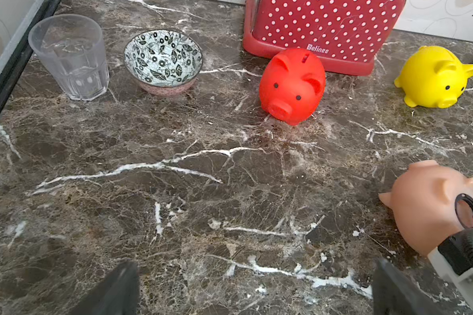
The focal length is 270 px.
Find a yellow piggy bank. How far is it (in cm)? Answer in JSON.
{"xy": [431, 80], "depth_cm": 49.8}
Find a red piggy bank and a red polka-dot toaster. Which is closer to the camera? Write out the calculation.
Red piggy bank: pixel (291, 90), depth: about 39.2 cm
Red polka-dot toaster: pixel (325, 2), depth: about 44.4 cm
Compare the depths: 39.2 < 44.4
Closer to the camera: red piggy bank
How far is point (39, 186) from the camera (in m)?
0.330
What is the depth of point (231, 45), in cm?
54.5
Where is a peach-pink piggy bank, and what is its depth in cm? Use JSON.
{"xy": [434, 200], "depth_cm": 32.7}
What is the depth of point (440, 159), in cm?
49.7
